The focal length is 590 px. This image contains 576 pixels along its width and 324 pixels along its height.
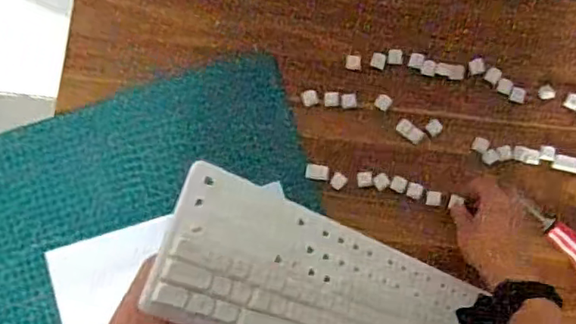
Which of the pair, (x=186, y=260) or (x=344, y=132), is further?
(x=344, y=132)

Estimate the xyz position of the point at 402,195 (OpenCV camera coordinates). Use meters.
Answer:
(0.143, 0.042, 0.726)

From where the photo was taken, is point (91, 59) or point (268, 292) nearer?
point (268, 292)

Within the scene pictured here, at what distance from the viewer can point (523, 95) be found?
29.49 inches

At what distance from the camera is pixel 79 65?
0.801m

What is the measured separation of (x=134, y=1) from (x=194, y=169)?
0.367m

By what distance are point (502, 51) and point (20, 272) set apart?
0.659 metres

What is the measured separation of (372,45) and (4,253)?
1.711 ft

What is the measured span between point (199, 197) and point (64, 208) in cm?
34.7

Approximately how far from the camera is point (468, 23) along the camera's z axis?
0.758 meters

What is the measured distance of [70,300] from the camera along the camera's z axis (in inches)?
28.89

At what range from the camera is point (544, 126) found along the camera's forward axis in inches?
29.42

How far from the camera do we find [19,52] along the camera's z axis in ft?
6.755

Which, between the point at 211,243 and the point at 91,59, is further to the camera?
the point at 91,59

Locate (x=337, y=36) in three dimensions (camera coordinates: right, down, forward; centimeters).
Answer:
(6.5, -15.7, 77.2)

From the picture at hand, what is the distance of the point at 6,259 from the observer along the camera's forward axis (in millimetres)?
751

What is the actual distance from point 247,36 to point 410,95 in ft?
0.711

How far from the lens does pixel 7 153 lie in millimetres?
779

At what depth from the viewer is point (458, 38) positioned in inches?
29.93

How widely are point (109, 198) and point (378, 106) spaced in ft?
1.164

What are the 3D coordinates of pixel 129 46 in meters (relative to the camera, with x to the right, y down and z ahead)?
(-0.193, -0.140, 0.781)
